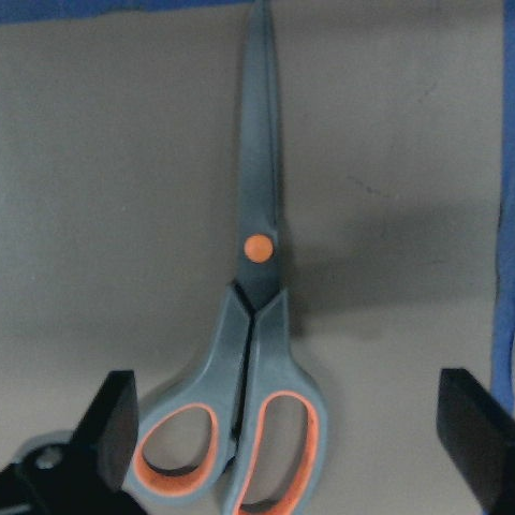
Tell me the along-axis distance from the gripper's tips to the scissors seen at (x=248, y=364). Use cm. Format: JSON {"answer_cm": 3.0}
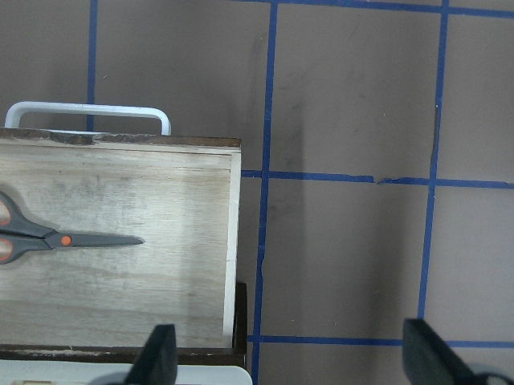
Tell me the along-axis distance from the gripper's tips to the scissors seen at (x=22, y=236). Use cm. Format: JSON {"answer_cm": 23.5}
